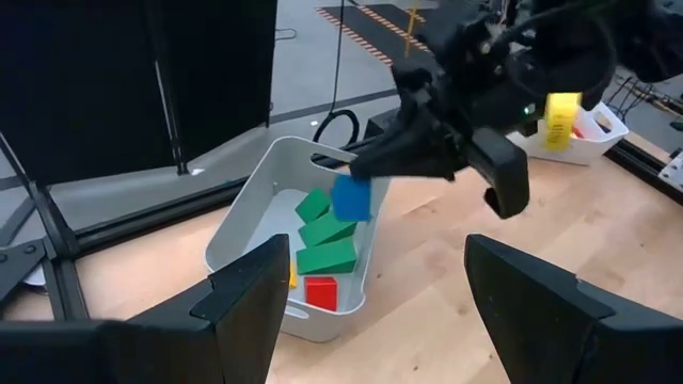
Q1. How far apart sideways are the gripper tips and the red cube, and in what direction? [meters] Use a full sentence.
A1. The off-center distance of the red cube from the gripper centerline is 0.034 m left.

Q2. How far do the arm's fingertips sit from the blue block? [meters] Reply in plain English.
A2. Straight-line range from the fingertips to the blue block: 0.186 m.

Q3. Based on the wrist camera, what up or down move of the end effector aligns it with the red cube? [meters] Use a full sentence.
A3. In the end effector frame, the vertical misalignment between the approach axis and the red cube is 0.153 m down.

Q4. How far does the hand need to go straight ahead to be even with the red cube? [meters] Use a full sentence.
A4. In the pointing direction, the distance still to close between the jaws and the red cube is 0.204 m.

